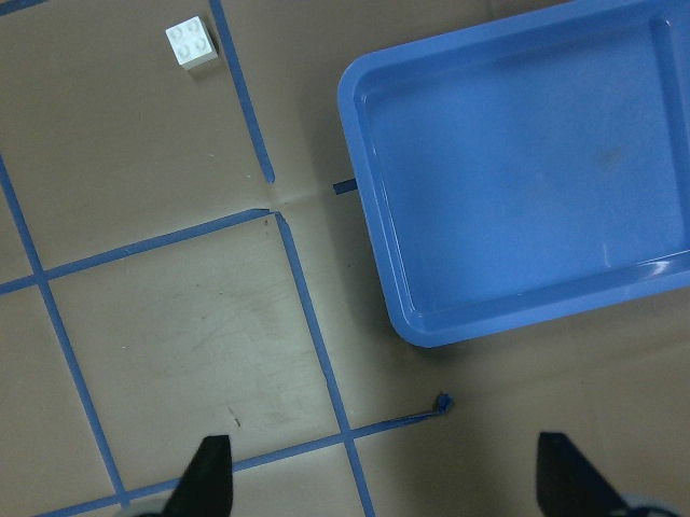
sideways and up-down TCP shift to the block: 15.2cm left, then 21.7cm up
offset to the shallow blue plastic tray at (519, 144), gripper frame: 14.4cm right, then 13.0cm up, then 32.1cm forward
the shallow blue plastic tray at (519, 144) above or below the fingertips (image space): above
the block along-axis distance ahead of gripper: 30.0cm
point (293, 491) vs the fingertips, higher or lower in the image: lower
